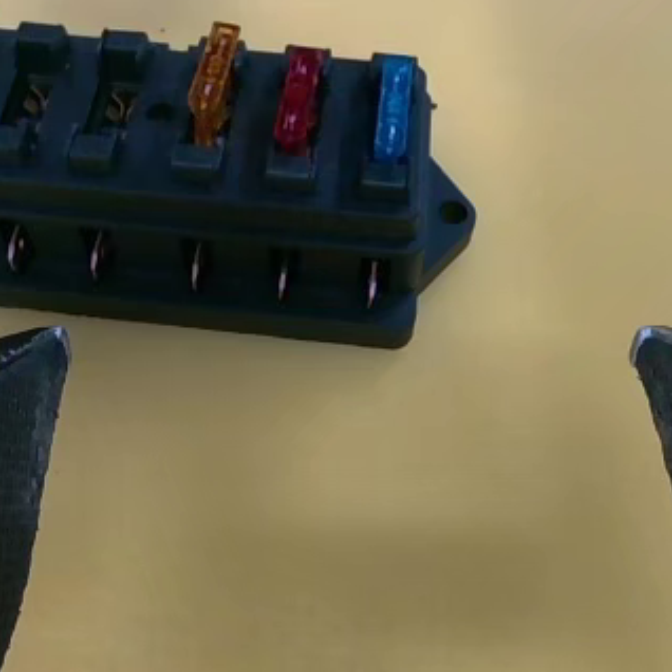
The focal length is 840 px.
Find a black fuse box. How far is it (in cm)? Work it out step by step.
Pixel: (49, 184)
Edge pixels: (163, 321), (192, 48)
Apparent span = √((192 - 163)² + (321 - 48)²) = 275 px
Actual span ≈ 4.8 cm
Distance = focal length × actual span / apparent span = 840 × 4.8 / 275 = 14.7 cm
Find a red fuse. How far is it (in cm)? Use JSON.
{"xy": [299, 113], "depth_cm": 13.4}
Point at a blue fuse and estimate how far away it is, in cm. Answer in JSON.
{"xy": [396, 68], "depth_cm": 13.9}
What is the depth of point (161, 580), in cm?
12.0
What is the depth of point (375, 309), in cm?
14.1
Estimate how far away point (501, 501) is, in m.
0.125
